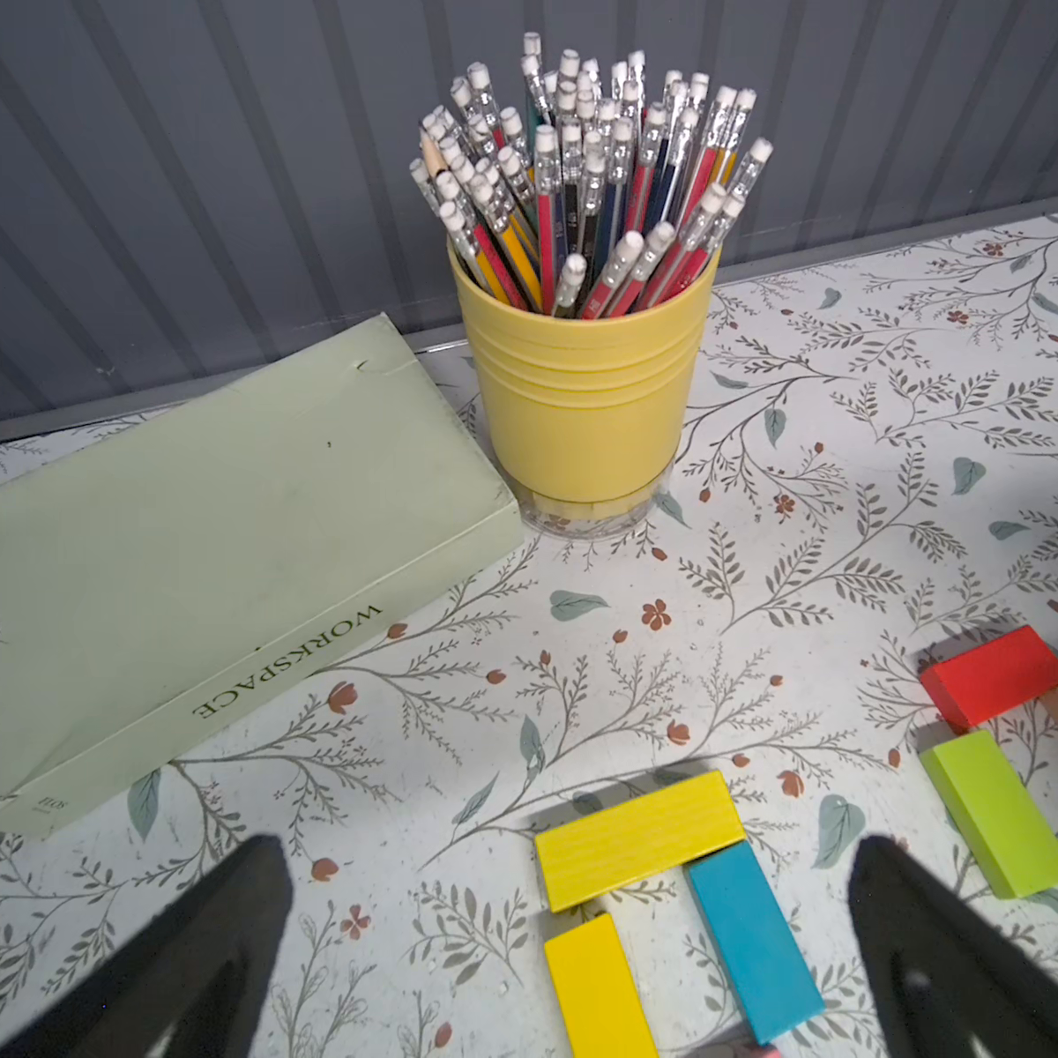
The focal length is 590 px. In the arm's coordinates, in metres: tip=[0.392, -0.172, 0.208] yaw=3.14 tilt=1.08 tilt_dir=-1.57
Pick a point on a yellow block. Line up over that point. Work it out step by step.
Yellow block: pixel (598, 853)
Going straight down, the gripper lands at: (571, 928)
Offset right in the image ≈ 0.012 m
Offset up in the image ≈ 0.026 m
Image right, in the arm's axes = (cos(yaw), sin(yaw)) = (cos(3.14), sin(3.14)) = (-1.000, 0.002)
Image up, in the arm's axes = (-sin(yaw), cos(yaw)) = (-0.002, -1.000)
Move = offset right · image right + offset up · image up = 0.012 · (-1.000, 0.002) + 0.026 · (-0.002, -1.000) = (-0.012, -0.026) m
Goal = tip + move = (0.392, -0.172) + (-0.012, -0.026) = (0.380, -0.198) m
Distance to move = √((-0.012)² + (-0.026)²) = 0.029 m
Already lined up (within 0.02 m)? 0.029 ≥ 0.02, so no
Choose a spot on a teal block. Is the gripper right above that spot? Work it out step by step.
Teal block: pixel (763, 960)
Going straight down, the gripper lands at: (571, 928)
Offset right in the image ≈ 0.077 m
Offset up in the image ≈ -0.010 m
Image right, in the arm's axes = (cos(yaw), sin(yaw)) = (cos(3.14), sin(3.14)) = (-1.000, 0.002)
Image up, in the arm's axes = (-sin(yaw), cos(yaw)) = (-0.002, -1.000)
Move = offset right · image right + offset up · image up = 0.077 · (-1.000, 0.002) + (-0.010) · (-0.002, -1.000) = (-0.077, 0.010) m
Goal = tip + move = (0.392, -0.172) + (-0.077, 0.010) = (0.315, -0.162) m
Distance to move = √((-0.077)² + 0.010²) = 0.078 m
Lined up (within 0.02 m)? 0.078 ≥ 0.02, so no
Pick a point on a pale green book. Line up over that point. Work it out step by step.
Pale green book: pixel (181, 567)
Going straight down, the gripper lands at: (571, 928)
Offset right in the image ≈ -0.199 m
Offset up in the image ≈ 0.148 m
Image right, in the arm's axes = (cos(yaw), sin(yaw)) = (cos(3.14), sin(3.14)) = (-1.000, 0.002)
Image up, in the arm's axes = (-sin(yaw), cos(yaw)) = (-0.002, -1.000)
Move = offset right · image right + offset up · image up = -0.199 · (-1.000, 0.002) + 0.148 · (-0.002, -1.000) = (0.199, -0.148) m
Goal = tip + move = (0.392, -0.172) + (0.199, -0.148) = (0.591, -0.320) m
Distance to move = √(0.199² + (-0.148)²) = 0.248 m
Already lined up (within 0.02 m)? 0.248 ≥ 0.02, so no
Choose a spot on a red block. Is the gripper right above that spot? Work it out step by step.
Red block: pixel (1009, 670)
Going straight down, the gripper lands at: (571, 928)
Offset right in the image ≈ 0.217 m
Offset up in the image ≈ 0.099 m
Image right, in the arm's axes = (cos(yaw), sin(yaw)) = (cos(3.14), sin(3.14)) = (-1.000, 0.002)
Image up, in the arm's axes = (-sin(yaw), cos(yaw)) = (-0.002, -1.000)
Move = offset right · image right + offset up · image up = 0.217 · (-1.000, 0.002) + 0.099 · (-0.002, -1.000) = (-0.217, -0.099) m
Goal = tip + move = (0.392, -0.172) + (-0.217, -0.099) = (0.175, -0.271) m
Distance to move = √((-0.217)² + (-0.099)²) = 0.239 m
Lined up (within 0.02 m)? 0.239 ≥ 0.02, so no
